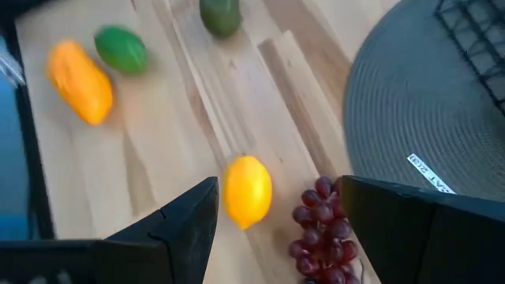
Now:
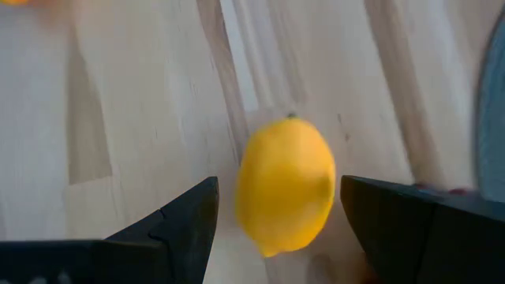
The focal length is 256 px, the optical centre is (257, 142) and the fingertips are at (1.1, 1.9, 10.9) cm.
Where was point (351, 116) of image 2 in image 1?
[282, 149]
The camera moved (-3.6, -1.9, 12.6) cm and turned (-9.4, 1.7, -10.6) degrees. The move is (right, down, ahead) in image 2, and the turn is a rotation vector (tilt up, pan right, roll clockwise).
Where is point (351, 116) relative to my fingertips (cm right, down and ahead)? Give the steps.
In image 1: (282, 149)
Lens distortion: small
With the camera's turn undone = (282, 149) rotated by (9.4, -1.7, 10.6) degrees = (277, 111)
Parallax in x = 277 - 351 = -74 px
Pixels from centre = 277 - 257 = 20 px
Depth = (focal length × move right - pixels from centre × move ahead) / parallax = (256 × (-3.6) - 20 × 12.6) / (-74) = (-921.6 - 252) / (-74) = -1173.6 / (-74) = 15.9 cm
Right of the camera = (x - centre x) × depth / focal length = (351 - 257) × 15.9 / 256 = 5.8 cm
Down from the camera = (y - centre y) × depth / focal length = (116 - 142) × 15.9 / 256 = -1.6 cm
Offset = (right, down, depth) - fingertips = (5.8, -1.6, 15.9) - (1.1, 1.9, 10.9) = (4.7, -3.5, 5.0) cm
Between the fingers? no
